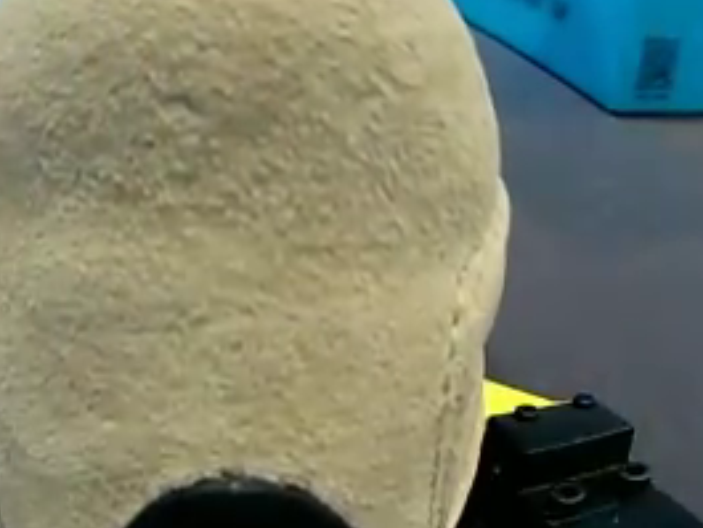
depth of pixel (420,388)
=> 6.3 cm
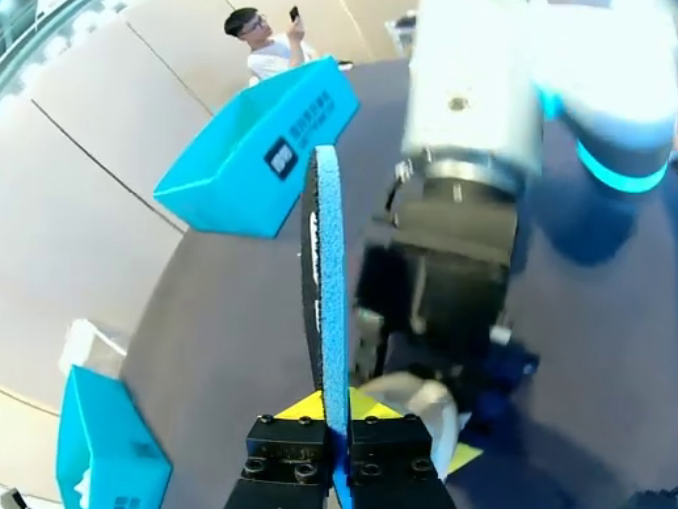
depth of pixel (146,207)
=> 133.5 cm
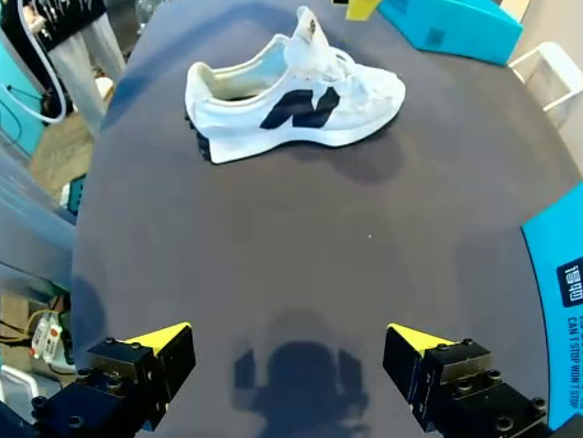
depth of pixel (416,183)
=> 31.4 cm
